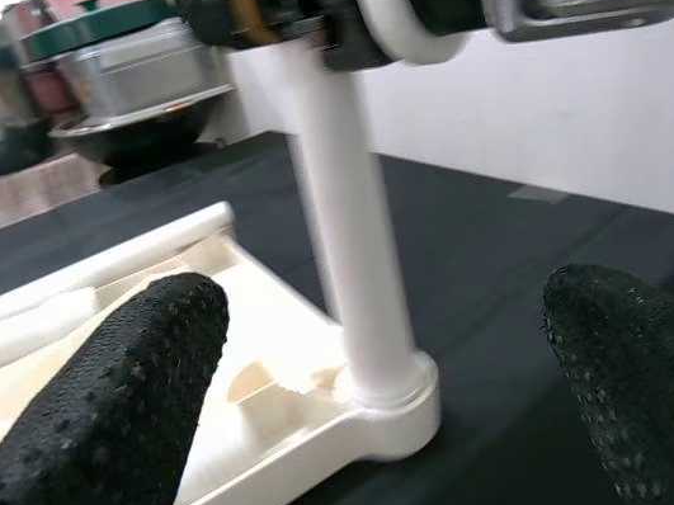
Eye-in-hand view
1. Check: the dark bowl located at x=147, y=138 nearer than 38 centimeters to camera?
no
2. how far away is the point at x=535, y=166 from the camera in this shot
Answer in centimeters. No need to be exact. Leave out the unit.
52
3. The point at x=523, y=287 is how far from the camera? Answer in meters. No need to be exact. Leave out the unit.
0.37
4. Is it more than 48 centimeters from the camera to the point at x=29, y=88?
yes
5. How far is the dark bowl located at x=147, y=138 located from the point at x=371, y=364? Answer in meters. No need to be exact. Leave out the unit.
0.81
